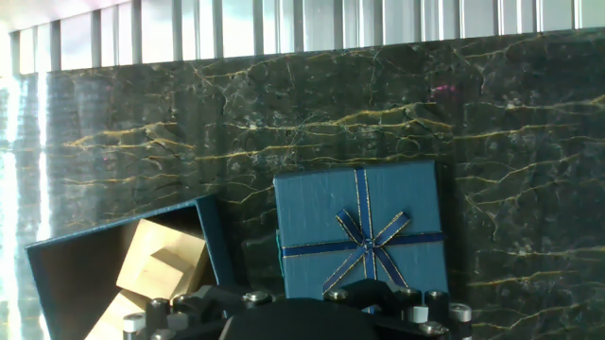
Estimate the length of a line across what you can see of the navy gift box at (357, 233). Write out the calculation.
Actual size ~ 14.7 cm
Edges: (279, 240), (439, 226)
Size in pixels = sqrt((439 - 279)**2 + (240 - 226)**2) = 161 px
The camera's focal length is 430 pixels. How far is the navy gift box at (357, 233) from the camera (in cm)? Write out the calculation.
Depth = focal length * actual size / size in pixels = 430 * 14.7 / 161 = 39.3 cm
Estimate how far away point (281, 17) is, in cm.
42.2
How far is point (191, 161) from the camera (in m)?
0.42
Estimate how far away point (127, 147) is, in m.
0.42
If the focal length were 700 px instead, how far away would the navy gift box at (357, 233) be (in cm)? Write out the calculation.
Depth = focal length * actual size / size in pixels = 700 * 14.7 / 161 = 63.9 cm
